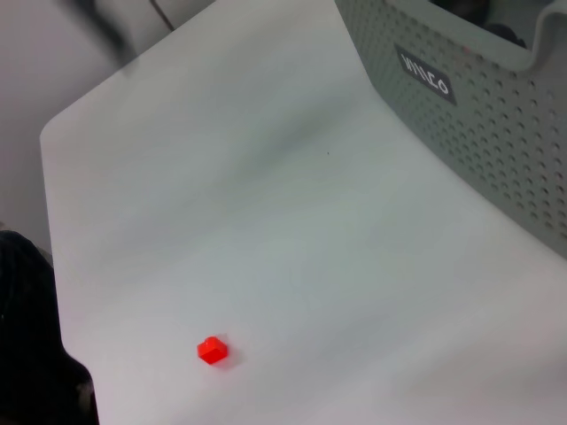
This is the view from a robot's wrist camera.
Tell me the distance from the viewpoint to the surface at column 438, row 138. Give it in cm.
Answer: 35.2
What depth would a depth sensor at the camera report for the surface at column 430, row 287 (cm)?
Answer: 34.3
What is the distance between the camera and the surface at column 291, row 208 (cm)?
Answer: 43.7
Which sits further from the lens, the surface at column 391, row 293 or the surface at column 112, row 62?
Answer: surface at column 112, row 62
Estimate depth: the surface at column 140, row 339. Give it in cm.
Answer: 43.0
